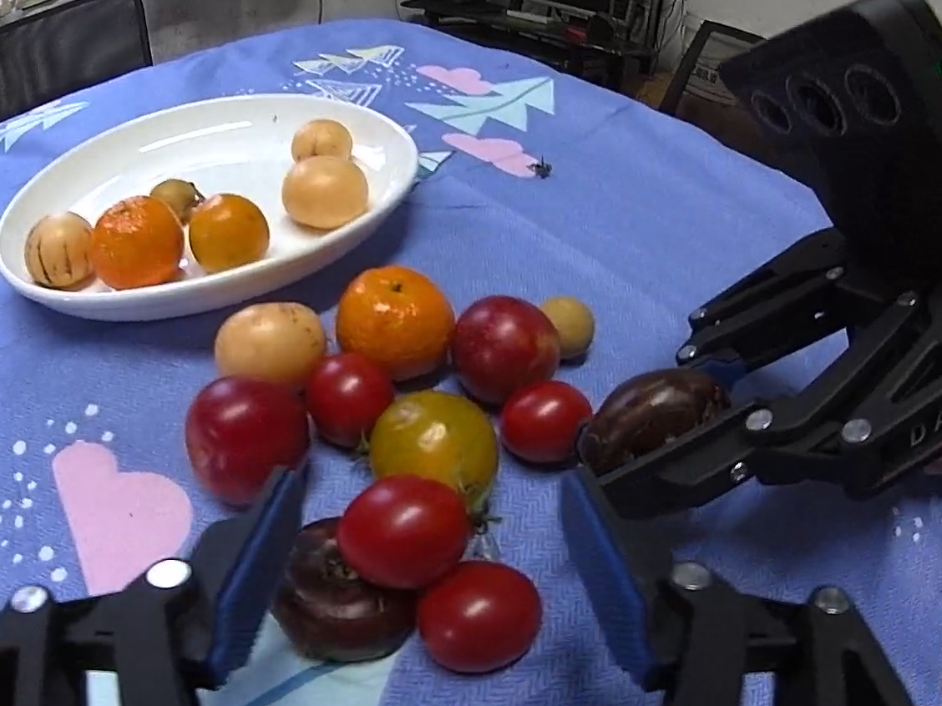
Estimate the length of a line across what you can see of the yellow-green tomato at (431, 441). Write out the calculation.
True size ~ 3.7 cm
Opposite edges: (377, 421), (498, 467)
Size in the image = sqrt((498 - 377)**2 + (467 - 421)**2) = 129 px
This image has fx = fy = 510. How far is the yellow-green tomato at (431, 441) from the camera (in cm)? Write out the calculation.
Depth = focal length * true size / size in the image = 510 * 3.7 / 129 = 14.6 cm
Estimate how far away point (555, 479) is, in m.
0.17
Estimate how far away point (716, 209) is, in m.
0.32
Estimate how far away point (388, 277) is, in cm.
19.0
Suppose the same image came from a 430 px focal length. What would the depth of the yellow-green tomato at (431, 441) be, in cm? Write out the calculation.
Depth = focal length * true size / size in the image = 430 * 3.7 / 129 = 12.3 cm
